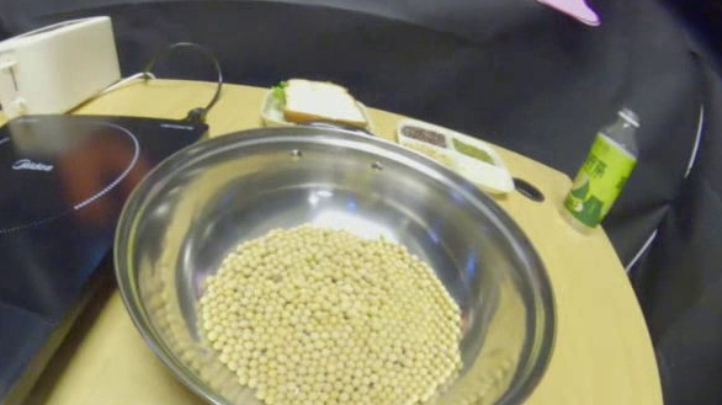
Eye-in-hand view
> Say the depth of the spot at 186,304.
Its depth is about 22.2 centimetres.
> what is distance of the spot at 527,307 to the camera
25.5 centimetres, roughly.
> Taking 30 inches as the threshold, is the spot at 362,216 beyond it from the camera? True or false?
false
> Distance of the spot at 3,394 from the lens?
10.3 centimetres.
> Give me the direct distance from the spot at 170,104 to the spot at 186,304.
Somewhere around 45.8 centimetres.
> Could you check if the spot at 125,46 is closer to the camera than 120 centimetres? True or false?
true
